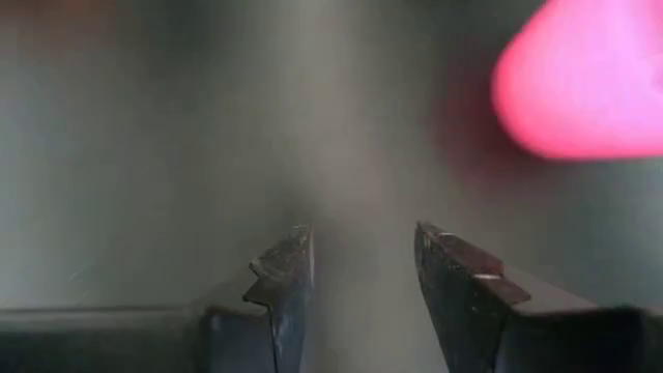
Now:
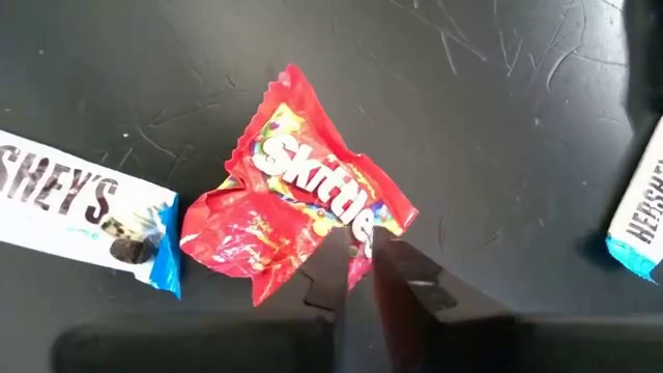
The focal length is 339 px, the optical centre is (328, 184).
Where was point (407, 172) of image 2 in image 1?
out of view
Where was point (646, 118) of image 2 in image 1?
out of view
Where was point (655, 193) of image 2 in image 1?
out of view
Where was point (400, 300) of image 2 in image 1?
on the gripper
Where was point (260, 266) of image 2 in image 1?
out of view
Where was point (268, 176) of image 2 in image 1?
out of view
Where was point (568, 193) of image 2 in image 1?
out of view
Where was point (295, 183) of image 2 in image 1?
out of view
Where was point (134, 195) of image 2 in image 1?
out of view
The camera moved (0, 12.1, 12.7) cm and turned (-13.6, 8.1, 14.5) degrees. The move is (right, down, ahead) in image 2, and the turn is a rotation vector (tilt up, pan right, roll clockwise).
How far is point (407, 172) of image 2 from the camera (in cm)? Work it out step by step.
Same point in image 1: out of view, so can't triangulate
Depth ≈ 14.1 cm
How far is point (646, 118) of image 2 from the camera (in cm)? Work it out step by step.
Same point in image 1: out of view, so can't triangulate
Depth ≈ 16.9 cm
